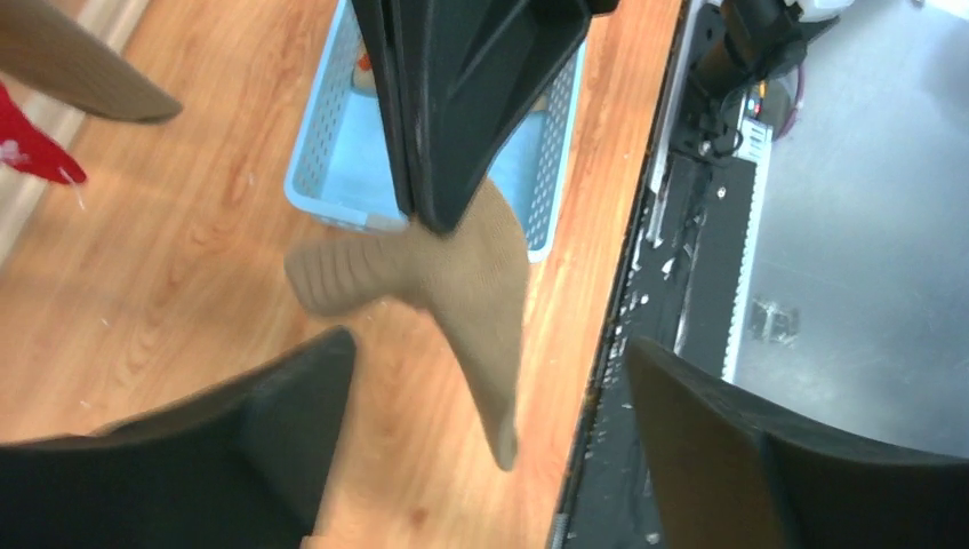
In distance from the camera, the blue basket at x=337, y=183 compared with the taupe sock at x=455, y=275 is farther.
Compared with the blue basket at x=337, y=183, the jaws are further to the right in the image.
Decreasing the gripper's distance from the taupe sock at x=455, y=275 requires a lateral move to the left.
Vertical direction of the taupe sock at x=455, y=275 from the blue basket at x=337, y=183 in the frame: down
